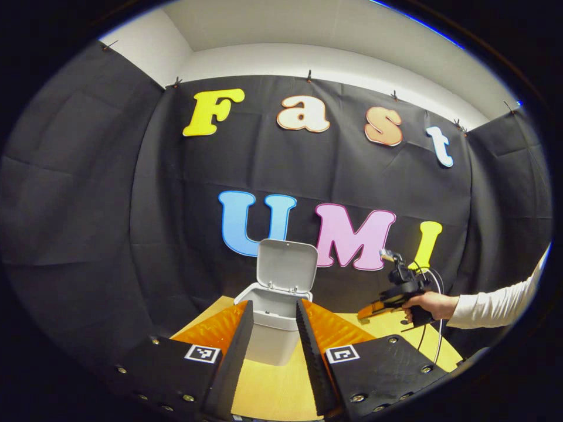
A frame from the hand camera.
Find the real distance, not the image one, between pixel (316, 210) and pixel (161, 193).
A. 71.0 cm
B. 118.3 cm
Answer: A
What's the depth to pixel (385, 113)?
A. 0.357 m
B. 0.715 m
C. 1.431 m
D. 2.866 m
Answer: B
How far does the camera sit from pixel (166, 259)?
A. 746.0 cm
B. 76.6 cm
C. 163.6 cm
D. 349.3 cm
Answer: B
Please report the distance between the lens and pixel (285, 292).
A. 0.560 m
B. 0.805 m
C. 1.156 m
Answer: A
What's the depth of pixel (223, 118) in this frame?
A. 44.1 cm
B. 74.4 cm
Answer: B
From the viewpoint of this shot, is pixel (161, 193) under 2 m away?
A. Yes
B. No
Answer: A
